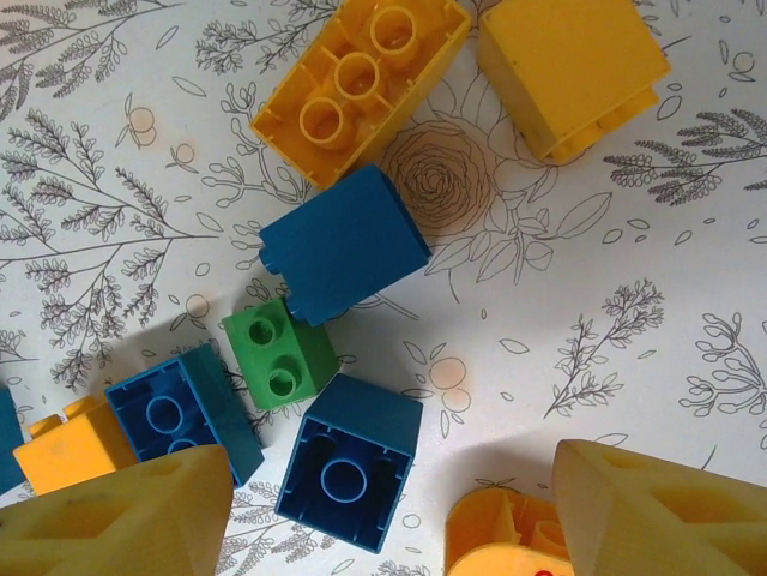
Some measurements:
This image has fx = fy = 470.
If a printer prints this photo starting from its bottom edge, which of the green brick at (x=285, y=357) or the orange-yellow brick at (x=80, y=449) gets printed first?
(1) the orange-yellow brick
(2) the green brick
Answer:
1
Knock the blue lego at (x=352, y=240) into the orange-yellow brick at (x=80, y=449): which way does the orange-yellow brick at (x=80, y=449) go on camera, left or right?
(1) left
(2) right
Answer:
1
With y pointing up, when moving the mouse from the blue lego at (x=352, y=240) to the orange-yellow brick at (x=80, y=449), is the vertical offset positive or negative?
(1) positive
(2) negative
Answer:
2
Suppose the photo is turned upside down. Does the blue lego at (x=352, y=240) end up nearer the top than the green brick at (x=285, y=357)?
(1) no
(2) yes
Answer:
1
